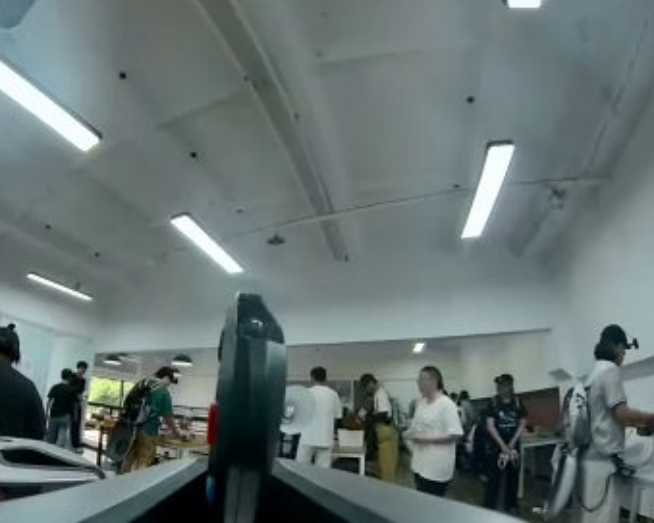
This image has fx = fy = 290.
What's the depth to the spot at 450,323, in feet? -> 12.2
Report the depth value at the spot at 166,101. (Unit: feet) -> 7.4
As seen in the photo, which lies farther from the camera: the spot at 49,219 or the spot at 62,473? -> spot at 49,219
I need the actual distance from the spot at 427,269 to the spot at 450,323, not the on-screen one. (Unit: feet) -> 2.6
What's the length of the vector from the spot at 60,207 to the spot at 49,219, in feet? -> 1.6
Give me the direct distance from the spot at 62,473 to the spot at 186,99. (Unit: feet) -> 9.4
